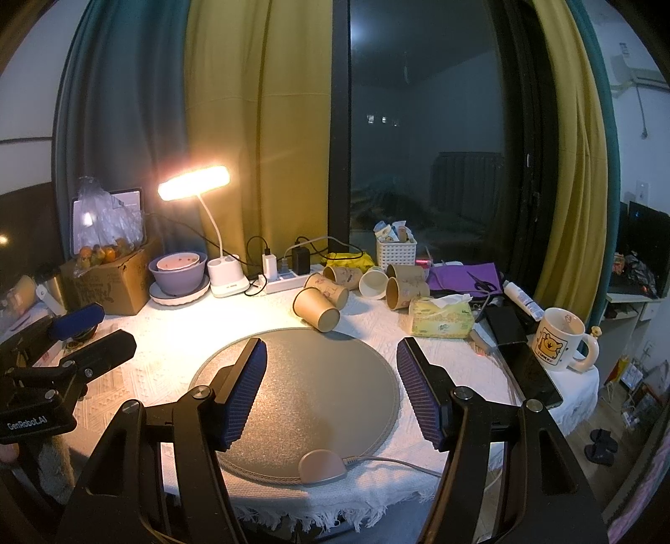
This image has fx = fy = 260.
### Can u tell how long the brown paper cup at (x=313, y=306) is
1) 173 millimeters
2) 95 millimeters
2)

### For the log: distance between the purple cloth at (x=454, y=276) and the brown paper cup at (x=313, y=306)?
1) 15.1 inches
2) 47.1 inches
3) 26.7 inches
1)

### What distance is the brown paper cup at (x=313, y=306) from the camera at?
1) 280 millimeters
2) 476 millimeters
2)

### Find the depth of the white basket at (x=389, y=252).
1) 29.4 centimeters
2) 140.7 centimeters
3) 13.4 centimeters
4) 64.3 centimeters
4)

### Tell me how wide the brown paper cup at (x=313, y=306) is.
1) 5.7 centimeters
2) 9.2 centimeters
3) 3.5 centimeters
1)

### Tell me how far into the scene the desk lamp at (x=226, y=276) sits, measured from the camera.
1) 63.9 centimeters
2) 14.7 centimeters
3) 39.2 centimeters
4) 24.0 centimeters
1)

